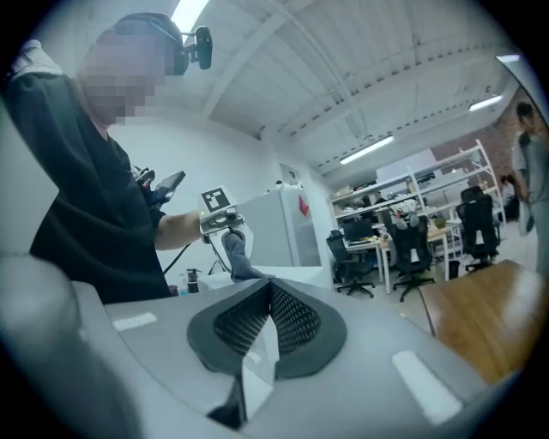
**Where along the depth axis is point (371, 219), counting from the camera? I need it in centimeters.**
225.3

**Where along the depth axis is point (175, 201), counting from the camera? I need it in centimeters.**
85.5

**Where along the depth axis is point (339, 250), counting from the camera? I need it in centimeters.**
188.1

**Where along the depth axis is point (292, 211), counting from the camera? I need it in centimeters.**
77.8

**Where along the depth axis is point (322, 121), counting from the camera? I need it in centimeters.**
156.4

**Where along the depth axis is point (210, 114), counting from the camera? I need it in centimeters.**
122.9

